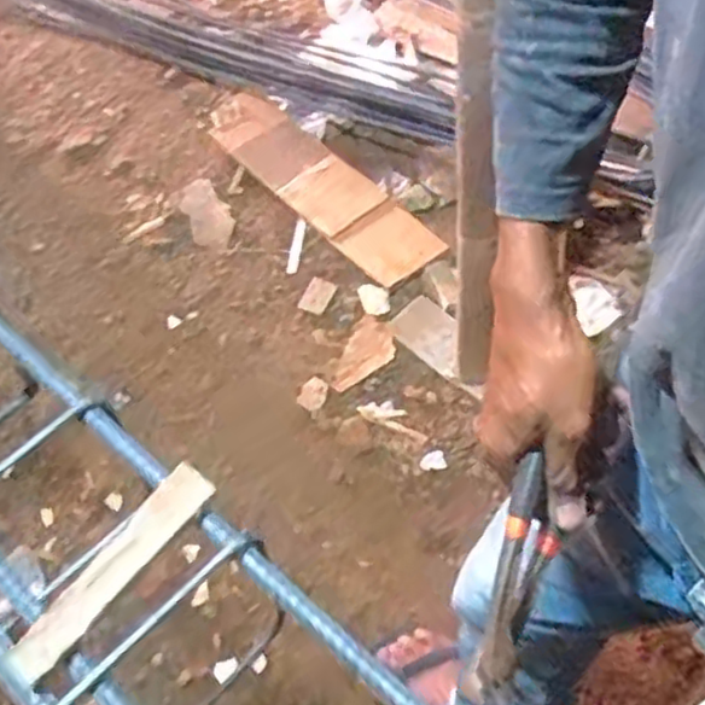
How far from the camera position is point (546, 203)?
467 millimetres

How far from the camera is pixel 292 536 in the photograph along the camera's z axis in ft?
4.22

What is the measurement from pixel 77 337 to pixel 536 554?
115.1cm

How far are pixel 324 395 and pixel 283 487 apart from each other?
0.553 ft

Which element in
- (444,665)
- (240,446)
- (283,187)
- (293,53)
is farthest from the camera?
(293,53)

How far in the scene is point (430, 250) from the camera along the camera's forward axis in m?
1.52

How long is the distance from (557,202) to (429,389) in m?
0.94

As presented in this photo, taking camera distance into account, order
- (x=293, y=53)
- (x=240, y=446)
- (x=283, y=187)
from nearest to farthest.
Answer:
(x=240, y=446), (x=283, y=187), (x=293, y=53)

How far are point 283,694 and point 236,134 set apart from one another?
102.6 cm

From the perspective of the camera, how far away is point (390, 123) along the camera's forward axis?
1.69 metres

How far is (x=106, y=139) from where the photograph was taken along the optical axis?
1.69m

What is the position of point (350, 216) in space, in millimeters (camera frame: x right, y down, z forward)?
(-4, -258, 1554)

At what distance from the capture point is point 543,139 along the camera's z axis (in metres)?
0.46

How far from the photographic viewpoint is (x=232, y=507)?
1309 millimetres

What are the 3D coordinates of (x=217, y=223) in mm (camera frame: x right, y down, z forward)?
(-258, -248, 1584)

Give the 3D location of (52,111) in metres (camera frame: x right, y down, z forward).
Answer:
(-0.641, -0.515, 1.742)

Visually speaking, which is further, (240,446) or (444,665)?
(240,446)

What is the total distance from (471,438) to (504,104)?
3.012ft

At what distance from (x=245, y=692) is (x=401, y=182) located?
0.92 m

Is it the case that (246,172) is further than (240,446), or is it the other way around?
(246,172)

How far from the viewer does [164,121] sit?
1705 millimetres

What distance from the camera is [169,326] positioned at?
1.49m
